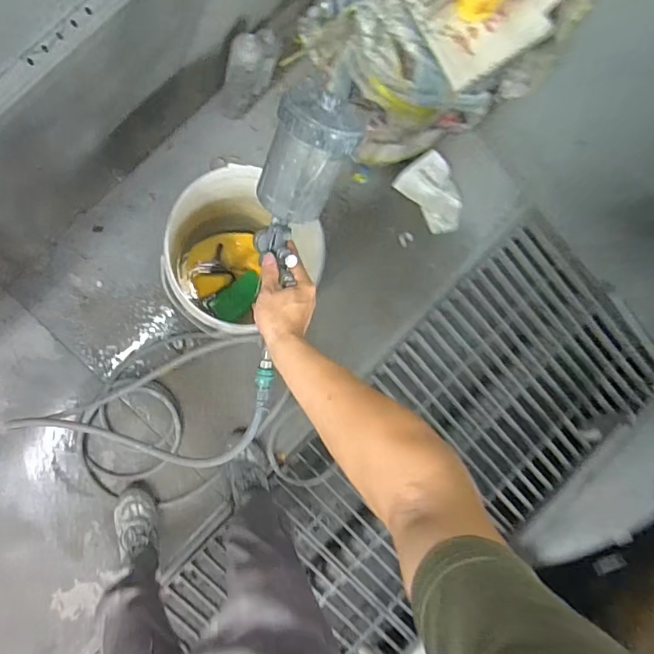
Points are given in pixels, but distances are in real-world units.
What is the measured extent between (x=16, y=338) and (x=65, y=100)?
1.953 feet

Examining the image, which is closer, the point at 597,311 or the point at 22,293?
the point at 22,293

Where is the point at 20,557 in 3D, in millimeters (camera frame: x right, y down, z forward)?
(-748, 562, 979)

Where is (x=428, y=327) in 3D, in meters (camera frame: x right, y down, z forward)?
(0.269, 0.013, 1.384)

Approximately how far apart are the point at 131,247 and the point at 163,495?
0.64 meters

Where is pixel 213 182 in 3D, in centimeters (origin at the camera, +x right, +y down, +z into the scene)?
(-21.2, -25.5, 85.9)

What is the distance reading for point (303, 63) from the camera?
126.0cm

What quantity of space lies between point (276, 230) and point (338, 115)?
0.501ft

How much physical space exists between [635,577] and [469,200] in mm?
1113

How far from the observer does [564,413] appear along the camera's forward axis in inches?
59.02

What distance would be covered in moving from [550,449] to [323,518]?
711 mm

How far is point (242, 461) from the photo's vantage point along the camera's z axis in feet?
3.68

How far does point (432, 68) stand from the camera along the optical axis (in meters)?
0.98

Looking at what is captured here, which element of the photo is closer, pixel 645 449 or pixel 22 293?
pixel 22 293

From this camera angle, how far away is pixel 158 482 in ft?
3.68

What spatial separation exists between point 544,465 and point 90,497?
50.67 inches

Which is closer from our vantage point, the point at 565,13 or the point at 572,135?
the point at 565,13

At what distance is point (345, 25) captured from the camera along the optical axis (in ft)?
3.52

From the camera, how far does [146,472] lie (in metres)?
1.11

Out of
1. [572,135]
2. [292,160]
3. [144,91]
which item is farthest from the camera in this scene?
[572,135]

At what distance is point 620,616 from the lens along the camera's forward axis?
27.66 inches

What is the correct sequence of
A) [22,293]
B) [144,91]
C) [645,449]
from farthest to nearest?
[645,449] > [22,293] > [144,91]

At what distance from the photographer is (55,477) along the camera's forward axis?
102.6 centimetres
